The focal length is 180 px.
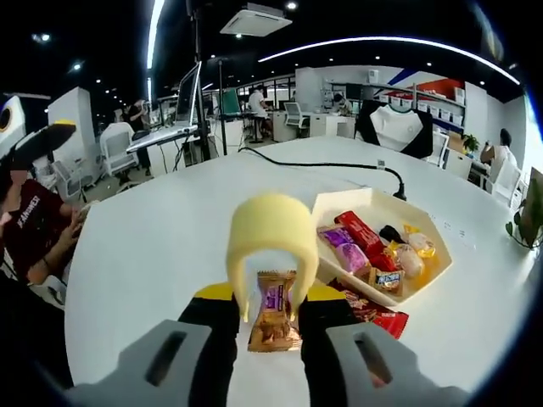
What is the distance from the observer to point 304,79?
456.2 cm

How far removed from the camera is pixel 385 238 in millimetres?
202

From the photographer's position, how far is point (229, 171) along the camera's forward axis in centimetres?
45.8

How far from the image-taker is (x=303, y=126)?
3332 mm

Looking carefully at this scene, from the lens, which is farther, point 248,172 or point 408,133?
point 408,133

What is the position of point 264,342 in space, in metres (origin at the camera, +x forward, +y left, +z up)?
(0.106, 0.004, -0.109)

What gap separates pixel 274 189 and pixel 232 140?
1.625 m

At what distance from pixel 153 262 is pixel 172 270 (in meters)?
0.037

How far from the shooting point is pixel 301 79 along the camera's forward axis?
457.3 cm

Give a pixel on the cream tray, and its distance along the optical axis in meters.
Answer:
(346, 203), 0.266 meters

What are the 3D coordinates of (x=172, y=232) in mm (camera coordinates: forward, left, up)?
(244, 149, -47)

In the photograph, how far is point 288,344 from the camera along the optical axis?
0.104 m

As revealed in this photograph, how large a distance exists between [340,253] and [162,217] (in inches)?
11.42

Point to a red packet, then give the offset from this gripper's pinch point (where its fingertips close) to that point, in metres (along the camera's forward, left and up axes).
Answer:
(383, 320), offset (-0.022, -0.089, -0.049)

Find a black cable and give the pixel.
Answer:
[339, 165]

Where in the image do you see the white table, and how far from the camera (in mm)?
(144,254), 199 mm

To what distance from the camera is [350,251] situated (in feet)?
0.560

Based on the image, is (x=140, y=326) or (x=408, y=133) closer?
(x=140, y=326)

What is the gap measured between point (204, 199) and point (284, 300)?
10.16 inches

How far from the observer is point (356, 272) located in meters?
0.157

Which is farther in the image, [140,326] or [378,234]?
[378,234]
